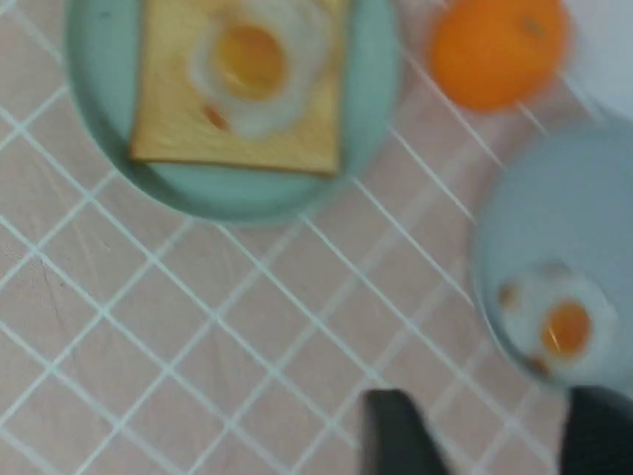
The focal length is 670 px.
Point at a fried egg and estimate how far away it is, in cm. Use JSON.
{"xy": [260, 54], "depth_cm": 35.0}
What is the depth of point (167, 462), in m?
0.374
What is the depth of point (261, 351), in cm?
39.1
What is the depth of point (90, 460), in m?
0.363
